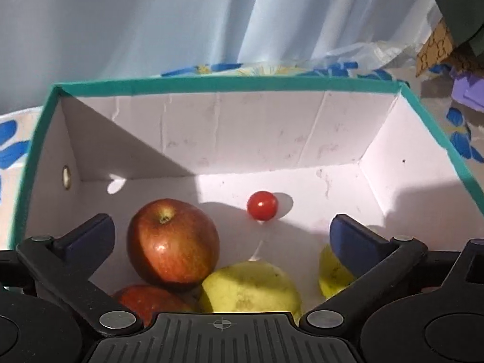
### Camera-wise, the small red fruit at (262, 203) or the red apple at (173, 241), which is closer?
red apple

